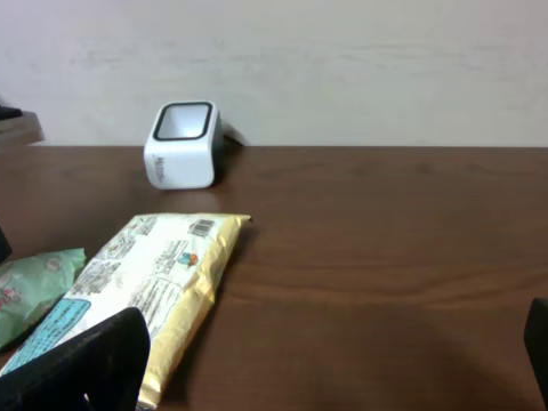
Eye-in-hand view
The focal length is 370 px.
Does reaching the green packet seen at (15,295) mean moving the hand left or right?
left

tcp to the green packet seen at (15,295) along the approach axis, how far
~15.8 centimeters

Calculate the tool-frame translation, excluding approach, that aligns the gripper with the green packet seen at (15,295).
24.8 centimeters left; 11.3 centimeters down

